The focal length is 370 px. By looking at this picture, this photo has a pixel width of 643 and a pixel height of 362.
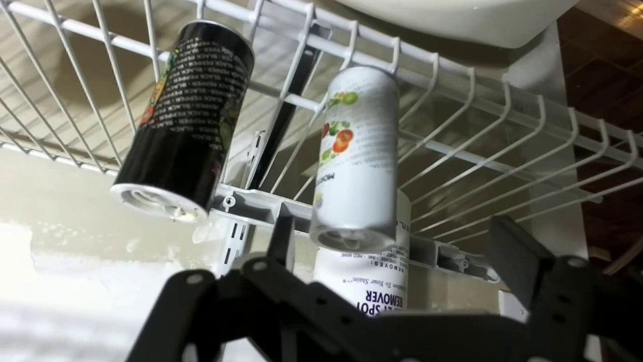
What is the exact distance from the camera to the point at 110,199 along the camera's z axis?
16.92 inches

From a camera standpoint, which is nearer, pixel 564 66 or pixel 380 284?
pixel 380 284

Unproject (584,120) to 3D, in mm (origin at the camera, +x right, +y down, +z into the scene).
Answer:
(170, -41, 241)

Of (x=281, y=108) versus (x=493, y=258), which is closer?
(x=493, y=258)

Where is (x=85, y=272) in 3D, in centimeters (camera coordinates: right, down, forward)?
(-26.0, 9.7, 40.2)

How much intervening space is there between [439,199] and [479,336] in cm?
51.5

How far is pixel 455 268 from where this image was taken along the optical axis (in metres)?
0.472

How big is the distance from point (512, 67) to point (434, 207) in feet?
1.361

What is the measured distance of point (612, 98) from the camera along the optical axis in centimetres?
168.0

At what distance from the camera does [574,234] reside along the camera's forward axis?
66.6cm

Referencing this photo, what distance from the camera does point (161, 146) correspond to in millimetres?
154

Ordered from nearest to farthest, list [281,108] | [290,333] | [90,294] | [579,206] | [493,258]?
[290,333], [493,258], [281,108], [90,294], [579,206]

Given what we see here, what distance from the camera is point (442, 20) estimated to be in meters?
0.356

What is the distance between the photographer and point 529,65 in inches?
31.58

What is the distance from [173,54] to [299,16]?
0.221 ft

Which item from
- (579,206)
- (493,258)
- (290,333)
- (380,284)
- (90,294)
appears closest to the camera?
(290,333)

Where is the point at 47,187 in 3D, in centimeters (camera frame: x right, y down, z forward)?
(-31.0, 0.5, 41.3)

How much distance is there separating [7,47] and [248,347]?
467 millimetres

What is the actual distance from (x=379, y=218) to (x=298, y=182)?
1.125 ft

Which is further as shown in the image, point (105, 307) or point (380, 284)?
point (105, 307)

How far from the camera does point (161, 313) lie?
0.307 feet

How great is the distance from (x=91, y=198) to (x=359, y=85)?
1.229 feet

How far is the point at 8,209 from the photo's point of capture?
1.302 ft
